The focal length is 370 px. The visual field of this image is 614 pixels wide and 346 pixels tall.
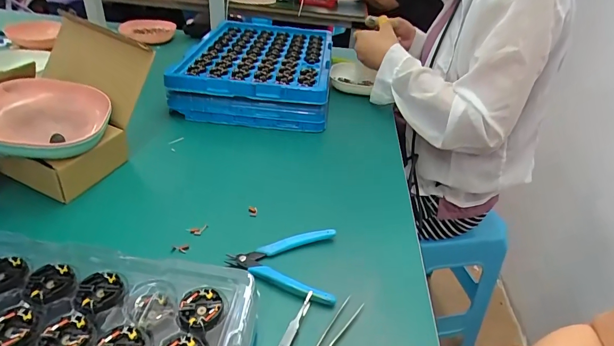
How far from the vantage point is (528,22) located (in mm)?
504

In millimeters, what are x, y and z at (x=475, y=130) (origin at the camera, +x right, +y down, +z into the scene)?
(272, -68, 595)

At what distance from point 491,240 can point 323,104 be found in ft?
1.737

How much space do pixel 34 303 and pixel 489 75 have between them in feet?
1.955

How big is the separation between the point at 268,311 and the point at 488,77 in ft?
1.495

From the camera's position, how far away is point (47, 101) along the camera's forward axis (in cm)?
48.3

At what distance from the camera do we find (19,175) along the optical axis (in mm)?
449

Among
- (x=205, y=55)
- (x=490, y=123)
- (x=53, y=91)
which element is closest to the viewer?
(x=53, y=91)

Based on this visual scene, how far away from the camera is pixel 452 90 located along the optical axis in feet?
1.972

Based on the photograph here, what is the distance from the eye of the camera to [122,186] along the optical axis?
537mm

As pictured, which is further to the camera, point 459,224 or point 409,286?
point 409,286

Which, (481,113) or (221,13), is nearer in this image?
(481,113)

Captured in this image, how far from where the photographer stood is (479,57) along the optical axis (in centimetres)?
55.3

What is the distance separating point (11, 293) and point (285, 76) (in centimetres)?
49.5

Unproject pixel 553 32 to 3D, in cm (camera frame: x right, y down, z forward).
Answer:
(35.7, -20.3, 53.2)

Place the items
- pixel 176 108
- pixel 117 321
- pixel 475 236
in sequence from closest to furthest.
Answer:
pixel 117 321 → pixel 176 108 → pixel 475 236

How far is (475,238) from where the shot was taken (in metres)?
0.829

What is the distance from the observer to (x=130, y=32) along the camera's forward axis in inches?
39.19

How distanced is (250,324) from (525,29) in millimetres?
519

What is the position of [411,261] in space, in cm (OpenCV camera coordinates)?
(24.7, 21.1, 87.4)

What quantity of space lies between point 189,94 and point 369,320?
0.657 m

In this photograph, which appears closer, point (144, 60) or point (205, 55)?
point (144, 60)

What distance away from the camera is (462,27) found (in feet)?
1.880
